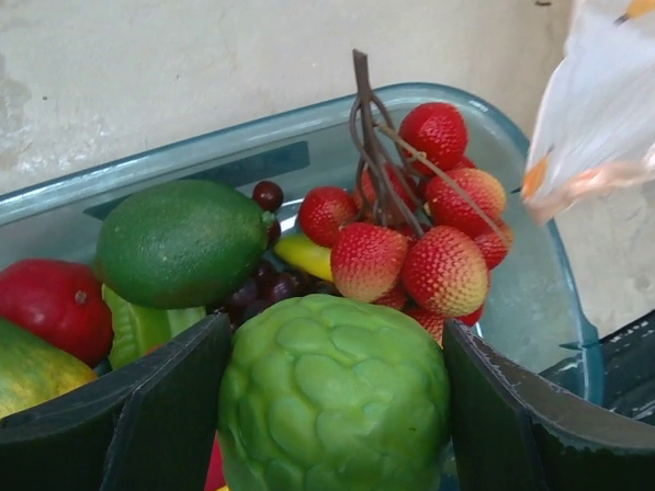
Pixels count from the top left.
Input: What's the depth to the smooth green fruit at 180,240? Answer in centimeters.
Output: about 22.2 centimeters
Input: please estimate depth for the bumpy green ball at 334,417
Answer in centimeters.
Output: about 10.7 centimeters
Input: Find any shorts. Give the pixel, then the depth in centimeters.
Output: can't see any shorts
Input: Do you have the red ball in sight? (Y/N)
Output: Y
